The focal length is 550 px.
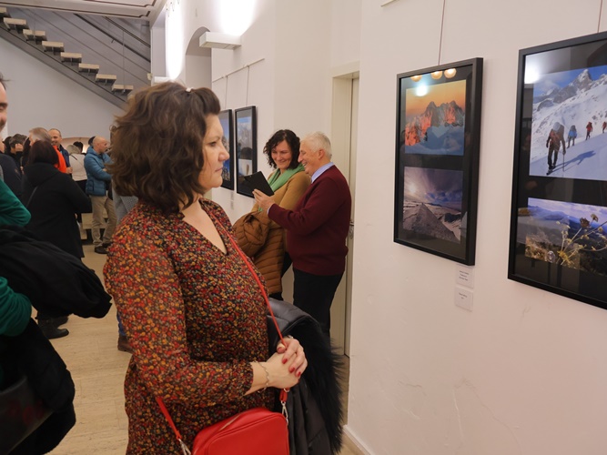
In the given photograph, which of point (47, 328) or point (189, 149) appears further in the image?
point (47, 328)

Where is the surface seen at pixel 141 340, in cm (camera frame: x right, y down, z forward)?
(-36, 25, 123)

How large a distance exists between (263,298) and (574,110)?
1.04m

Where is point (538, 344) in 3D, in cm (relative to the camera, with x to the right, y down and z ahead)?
(78, 39, 184)

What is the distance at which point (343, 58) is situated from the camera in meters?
4.25

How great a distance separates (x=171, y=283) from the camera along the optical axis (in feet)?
4.17

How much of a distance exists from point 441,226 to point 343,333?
2.55 meters

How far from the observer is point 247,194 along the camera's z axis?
5.39 m

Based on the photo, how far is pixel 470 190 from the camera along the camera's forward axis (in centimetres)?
207

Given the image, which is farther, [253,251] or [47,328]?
[47,328]

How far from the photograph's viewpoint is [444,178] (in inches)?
87.7

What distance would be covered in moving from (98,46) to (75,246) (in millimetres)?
8847

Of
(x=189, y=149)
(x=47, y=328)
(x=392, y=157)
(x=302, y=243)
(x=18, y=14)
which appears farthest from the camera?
(x=18, y=14)

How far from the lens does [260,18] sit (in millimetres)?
4717

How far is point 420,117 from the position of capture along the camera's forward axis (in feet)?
7.72

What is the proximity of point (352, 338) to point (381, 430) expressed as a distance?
0.50m

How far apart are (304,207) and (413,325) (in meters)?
1.23

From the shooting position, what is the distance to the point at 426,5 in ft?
7.66

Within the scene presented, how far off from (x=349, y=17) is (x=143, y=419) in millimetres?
3497

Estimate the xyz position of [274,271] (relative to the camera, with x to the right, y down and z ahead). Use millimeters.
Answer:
(-209, 317, 3990)

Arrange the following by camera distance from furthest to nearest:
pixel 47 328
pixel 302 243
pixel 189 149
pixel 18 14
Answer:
pixel 18 14 → pixel 47 328 → pixel 302 243 → pixel 189 149

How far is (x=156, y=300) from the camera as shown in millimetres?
1237

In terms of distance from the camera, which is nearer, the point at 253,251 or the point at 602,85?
the point at 602,85
